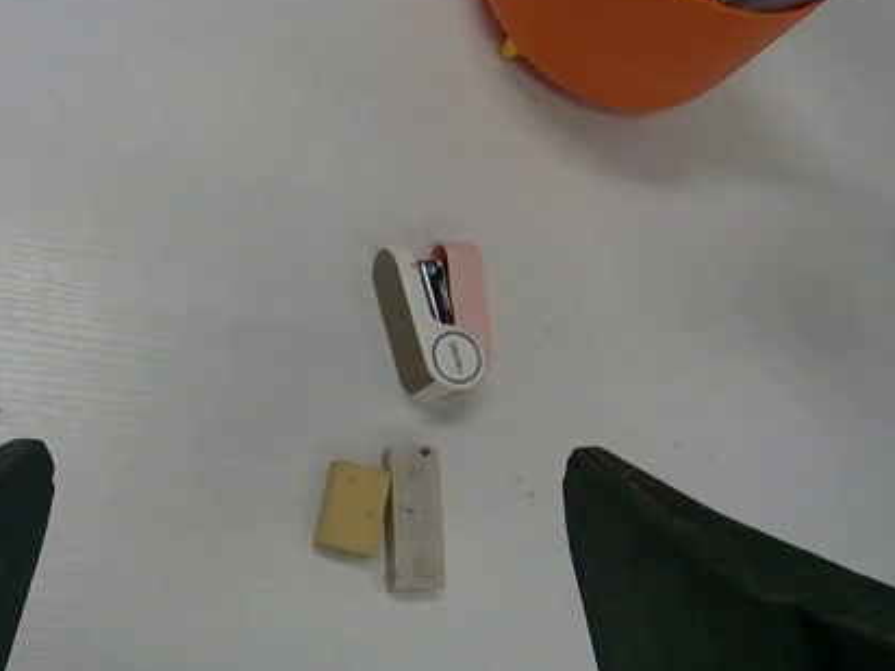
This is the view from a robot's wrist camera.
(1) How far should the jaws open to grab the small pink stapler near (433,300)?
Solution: About 4.0 centimeters across.
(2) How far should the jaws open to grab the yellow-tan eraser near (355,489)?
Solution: About 2.2 centimeters across.
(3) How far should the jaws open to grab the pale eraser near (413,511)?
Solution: About 2.1 centimeters across.
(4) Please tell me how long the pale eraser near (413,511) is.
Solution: About 5.3 centimeters.
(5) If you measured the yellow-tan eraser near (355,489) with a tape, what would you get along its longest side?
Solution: 3.2 centimeters end to end.
